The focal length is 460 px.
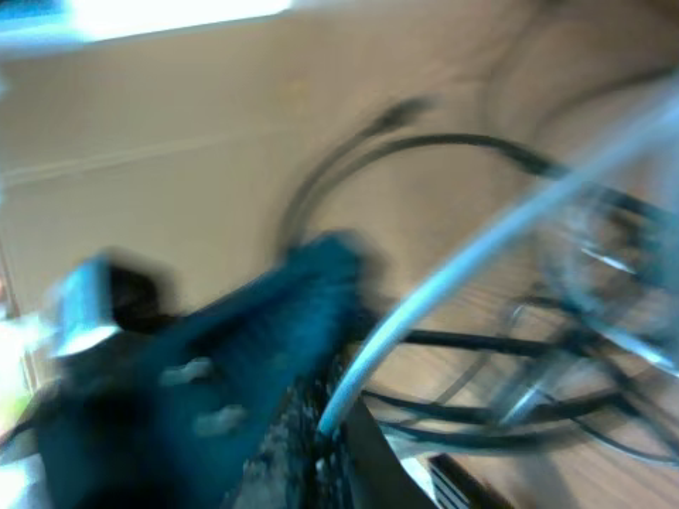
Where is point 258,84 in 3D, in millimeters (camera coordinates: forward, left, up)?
(873, 158, 329)

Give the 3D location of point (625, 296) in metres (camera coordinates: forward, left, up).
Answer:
(0.256, -0.153, -0.022)

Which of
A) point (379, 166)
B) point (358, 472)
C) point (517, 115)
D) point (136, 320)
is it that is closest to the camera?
point (358, 472)

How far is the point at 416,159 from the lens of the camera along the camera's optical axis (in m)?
0.47

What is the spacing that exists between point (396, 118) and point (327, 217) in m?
0.41

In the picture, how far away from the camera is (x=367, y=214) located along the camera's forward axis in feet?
2.15

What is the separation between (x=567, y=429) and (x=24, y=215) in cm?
86.3

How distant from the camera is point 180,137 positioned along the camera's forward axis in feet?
2.74

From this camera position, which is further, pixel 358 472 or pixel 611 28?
pixel 611 28

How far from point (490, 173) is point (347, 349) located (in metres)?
0.27

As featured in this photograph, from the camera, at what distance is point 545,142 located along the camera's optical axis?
293mm

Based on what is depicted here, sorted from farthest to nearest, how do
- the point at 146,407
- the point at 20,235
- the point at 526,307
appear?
the point at 20,235, the point at 526,307, the point at 146,407

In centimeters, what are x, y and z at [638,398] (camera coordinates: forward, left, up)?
(26.8, -16.7, -8.0)

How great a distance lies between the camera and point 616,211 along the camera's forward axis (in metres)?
0.25

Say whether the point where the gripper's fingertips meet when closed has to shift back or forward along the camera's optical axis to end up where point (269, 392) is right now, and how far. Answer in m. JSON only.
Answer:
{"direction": "forward", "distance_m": 0.033}

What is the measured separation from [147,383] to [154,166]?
77.1 cm

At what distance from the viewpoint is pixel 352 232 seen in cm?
75.1

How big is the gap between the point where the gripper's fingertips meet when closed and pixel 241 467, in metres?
0.03

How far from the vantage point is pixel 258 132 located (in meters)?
0.87

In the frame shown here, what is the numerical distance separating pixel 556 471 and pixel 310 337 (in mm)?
319

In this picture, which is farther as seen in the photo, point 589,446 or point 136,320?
point 589,446

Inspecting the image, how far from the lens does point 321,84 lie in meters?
0.74

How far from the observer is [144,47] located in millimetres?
819

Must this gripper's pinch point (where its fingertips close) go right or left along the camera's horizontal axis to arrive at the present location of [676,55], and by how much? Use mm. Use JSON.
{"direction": "right", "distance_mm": 152}

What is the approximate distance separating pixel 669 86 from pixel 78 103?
2.849 feet

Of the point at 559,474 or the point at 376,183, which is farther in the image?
the point at 376,183

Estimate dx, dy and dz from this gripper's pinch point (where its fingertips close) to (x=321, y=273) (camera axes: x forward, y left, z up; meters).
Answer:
(0.044, -0.002, 0.029)
